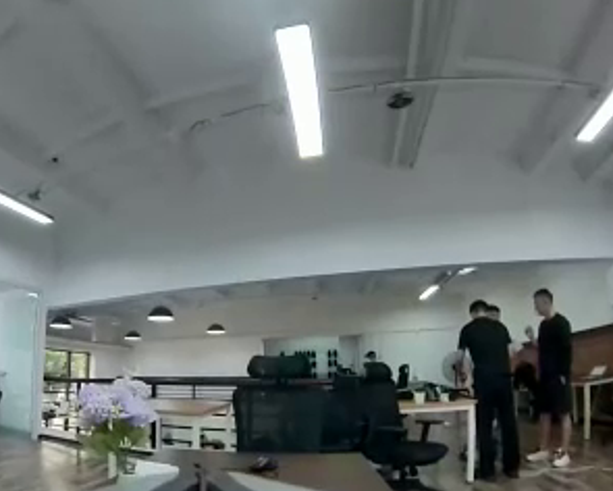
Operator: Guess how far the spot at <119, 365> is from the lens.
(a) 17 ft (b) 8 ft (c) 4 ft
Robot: a
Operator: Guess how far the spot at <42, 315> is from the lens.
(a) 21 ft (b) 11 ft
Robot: b
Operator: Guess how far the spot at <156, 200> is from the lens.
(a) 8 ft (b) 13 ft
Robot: b
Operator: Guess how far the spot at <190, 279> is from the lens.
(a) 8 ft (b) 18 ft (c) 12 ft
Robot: c
